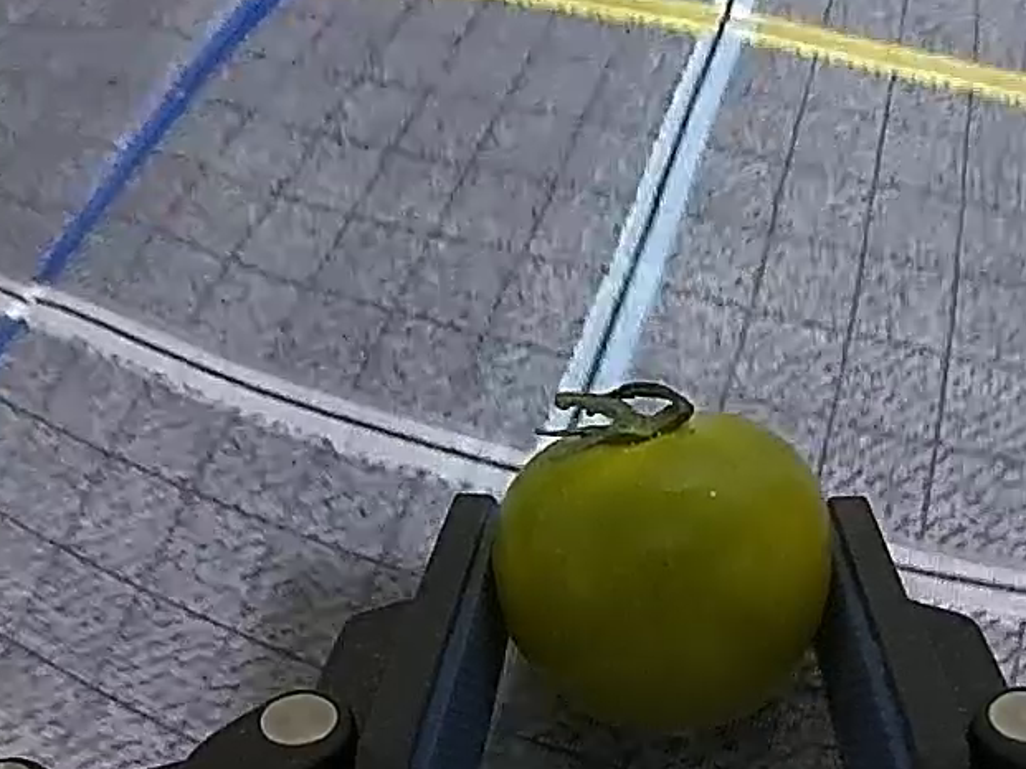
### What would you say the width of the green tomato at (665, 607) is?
around 36 mm

